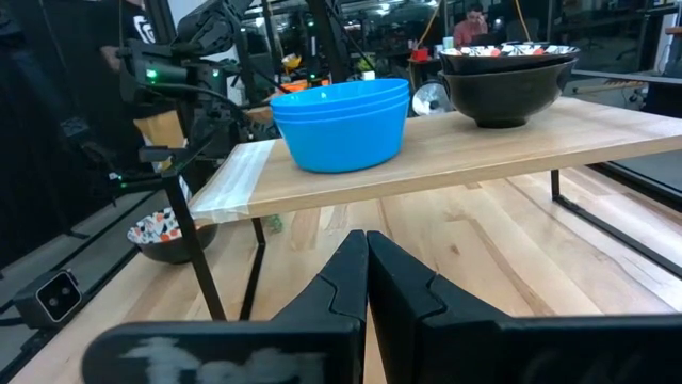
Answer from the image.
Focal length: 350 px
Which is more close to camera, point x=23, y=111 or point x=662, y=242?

Point x=662, y=242.

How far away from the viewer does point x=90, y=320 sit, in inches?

15 inches.

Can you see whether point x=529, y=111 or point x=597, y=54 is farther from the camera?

Point x=597, y=54.

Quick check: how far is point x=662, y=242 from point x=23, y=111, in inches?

86 inches.

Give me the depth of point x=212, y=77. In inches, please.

18 inches.

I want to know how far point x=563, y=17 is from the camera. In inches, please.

118 inches.

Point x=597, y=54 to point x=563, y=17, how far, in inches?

19 inches.

